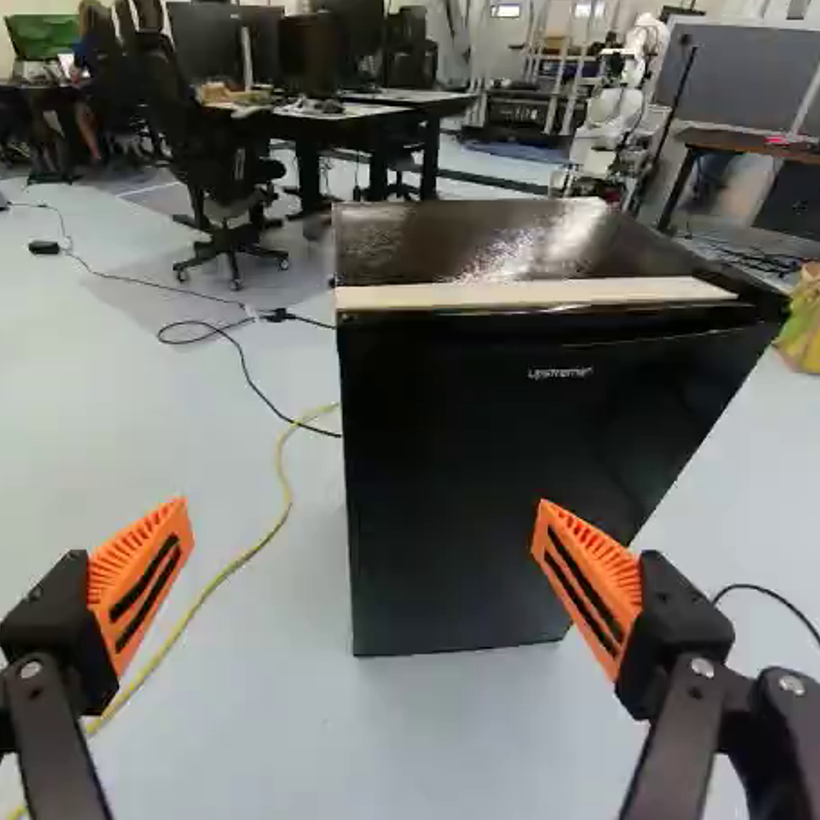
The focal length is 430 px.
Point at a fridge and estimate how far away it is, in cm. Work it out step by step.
Position in the image: (509, 455)
Edges: (345, 431), (723, 412)
Span in the image = √((723 − 345)² + (431 − 412)²) = 378 px
Actual span ≈ 45.2 cm
Depth = focal length × actual span / span in the image = 430 × 45.2 / 378 = 51.4 cm
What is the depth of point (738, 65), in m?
2.339
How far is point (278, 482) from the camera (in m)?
1.280
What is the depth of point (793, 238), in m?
2.497
